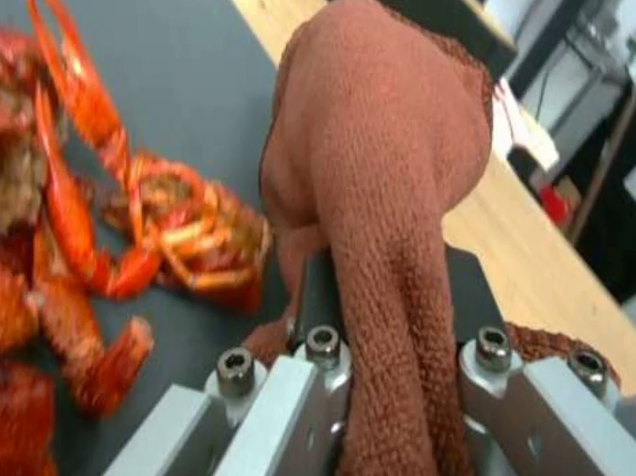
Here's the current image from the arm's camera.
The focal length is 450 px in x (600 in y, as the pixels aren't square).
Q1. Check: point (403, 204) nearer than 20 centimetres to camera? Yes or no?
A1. Yes.

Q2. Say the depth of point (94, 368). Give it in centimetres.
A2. About 12.0 centimetres.

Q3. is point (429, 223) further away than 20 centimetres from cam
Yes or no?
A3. No.

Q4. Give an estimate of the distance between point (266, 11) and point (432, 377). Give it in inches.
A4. About 11.2 inches.

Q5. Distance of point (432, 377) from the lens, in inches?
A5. About 3.6 inches.

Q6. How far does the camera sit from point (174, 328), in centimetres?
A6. About 15.0 centimetres.

